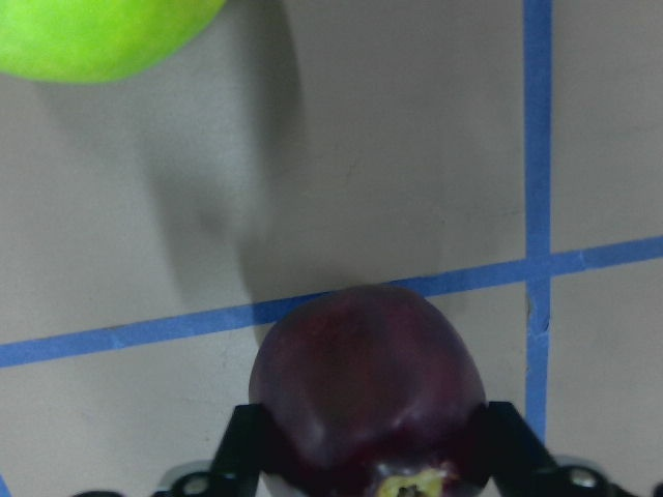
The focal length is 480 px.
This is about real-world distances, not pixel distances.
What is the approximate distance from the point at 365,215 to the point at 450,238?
0.113ft

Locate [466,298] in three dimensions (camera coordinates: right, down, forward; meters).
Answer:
(0.053, 0.019, 0.194)

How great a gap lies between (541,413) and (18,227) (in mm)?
226

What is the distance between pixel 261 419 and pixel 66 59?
0.105 m

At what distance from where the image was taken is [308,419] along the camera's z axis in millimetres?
130

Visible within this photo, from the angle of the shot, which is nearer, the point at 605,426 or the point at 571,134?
the point at 571,134

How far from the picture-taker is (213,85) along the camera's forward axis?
6.15 inches

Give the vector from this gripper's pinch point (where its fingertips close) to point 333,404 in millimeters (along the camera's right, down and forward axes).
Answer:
(-13, -16, -31)

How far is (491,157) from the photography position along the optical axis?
0.571 feet

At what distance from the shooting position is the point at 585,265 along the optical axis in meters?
0.194

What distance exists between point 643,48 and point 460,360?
12.6 centimetres

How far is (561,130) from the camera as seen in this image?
0.568 feet

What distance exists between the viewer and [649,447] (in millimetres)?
233

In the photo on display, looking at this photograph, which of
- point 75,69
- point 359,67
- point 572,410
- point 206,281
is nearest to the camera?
point 75,69

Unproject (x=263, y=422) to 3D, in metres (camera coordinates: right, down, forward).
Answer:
(-0.021, 0.051, 0.141)

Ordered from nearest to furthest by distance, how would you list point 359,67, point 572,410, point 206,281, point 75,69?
point 75,69 → point 359,67 → point 206,281 → point 572,410

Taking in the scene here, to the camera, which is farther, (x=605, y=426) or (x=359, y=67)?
(x=605, y=426)

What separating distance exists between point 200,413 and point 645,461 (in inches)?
8.50

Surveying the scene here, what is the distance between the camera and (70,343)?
0.604 ft

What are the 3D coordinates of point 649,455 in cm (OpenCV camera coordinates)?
(15.5, 10.1, 23.5)

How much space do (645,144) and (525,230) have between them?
0.053m

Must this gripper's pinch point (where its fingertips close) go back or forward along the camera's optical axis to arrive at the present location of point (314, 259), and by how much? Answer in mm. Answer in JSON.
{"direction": "forward", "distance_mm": 21}

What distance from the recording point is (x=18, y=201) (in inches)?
6.42

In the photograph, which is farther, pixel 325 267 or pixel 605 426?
pixel 605 426

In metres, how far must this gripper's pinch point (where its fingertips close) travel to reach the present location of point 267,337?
0.045

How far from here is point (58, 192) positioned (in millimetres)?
164

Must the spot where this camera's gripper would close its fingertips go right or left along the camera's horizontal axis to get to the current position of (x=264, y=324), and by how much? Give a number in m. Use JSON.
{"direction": "left", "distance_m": 0.040}
